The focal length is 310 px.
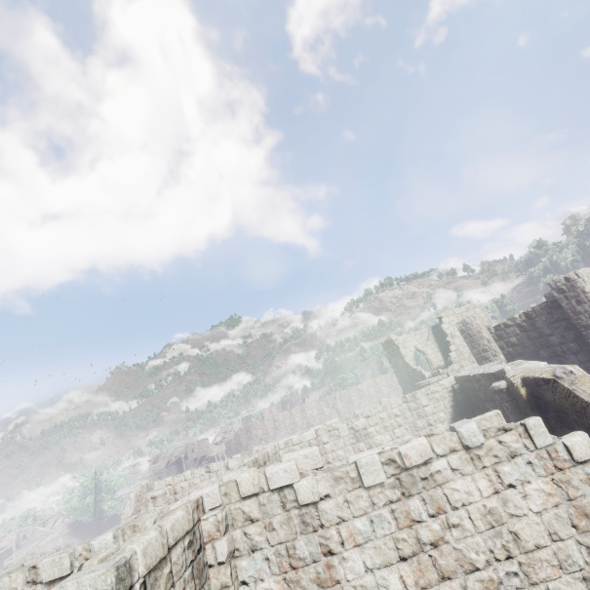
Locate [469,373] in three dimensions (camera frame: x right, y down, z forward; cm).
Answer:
(740, 338, 1333)

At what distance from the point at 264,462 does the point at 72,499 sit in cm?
6684

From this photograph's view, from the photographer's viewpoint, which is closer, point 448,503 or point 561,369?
point 448,503

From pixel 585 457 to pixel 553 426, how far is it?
15.4 feet

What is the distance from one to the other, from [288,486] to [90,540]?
4.22 m

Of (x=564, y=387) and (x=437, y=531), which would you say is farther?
(x=564, y=387)

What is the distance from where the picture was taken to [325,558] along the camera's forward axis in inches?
218

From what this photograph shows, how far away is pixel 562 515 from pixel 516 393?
17.6 feet

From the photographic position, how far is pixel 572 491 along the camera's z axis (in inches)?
215

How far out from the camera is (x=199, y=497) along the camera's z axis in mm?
5921

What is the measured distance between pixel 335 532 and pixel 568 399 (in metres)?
7.38

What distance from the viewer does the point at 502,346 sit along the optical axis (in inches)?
638

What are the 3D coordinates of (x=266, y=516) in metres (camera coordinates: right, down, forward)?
(-0.53, 4.13, 5.87)

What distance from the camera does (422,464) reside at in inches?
230

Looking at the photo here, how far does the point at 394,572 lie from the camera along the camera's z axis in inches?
211

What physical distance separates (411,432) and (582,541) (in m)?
9.61

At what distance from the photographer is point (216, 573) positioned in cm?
541

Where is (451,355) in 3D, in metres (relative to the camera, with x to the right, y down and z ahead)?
(11.23, 4.40, 22.61)

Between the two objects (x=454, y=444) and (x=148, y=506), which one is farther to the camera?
(x=148, y=506)

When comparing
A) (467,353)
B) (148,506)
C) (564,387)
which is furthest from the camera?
(467,353)

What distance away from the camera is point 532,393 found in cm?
970

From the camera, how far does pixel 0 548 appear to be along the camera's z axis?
5995 cm

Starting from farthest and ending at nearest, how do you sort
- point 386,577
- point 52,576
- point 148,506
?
point 148,506
point 52,576
point 386,577
